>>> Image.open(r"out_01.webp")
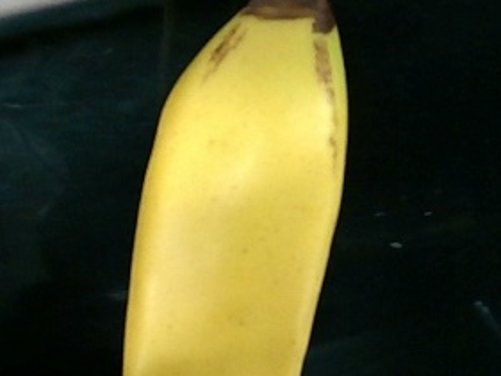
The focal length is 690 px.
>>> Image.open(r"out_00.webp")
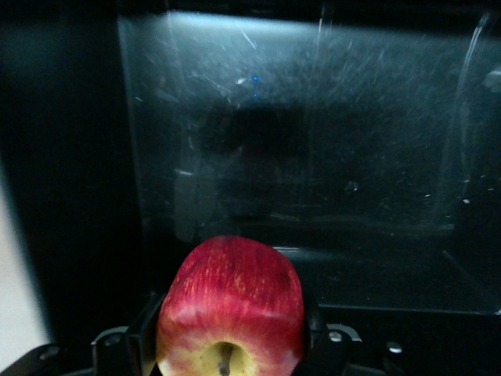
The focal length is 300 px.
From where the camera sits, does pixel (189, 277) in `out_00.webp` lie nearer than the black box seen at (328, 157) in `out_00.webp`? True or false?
true

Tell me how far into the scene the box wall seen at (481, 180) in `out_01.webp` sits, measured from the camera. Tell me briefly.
The camera is 272 mm from the box wall seen at (481, 180) in `out_01.webp`.

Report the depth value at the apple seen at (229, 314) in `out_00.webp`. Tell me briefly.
About 115 mm.

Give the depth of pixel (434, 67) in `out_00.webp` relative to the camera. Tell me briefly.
177 mm.

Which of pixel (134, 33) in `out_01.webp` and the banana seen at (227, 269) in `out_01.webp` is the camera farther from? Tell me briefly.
Pixel (134, 33) in `out_01.webp` is the more distant one.

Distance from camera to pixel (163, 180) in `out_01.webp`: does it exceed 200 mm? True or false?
false

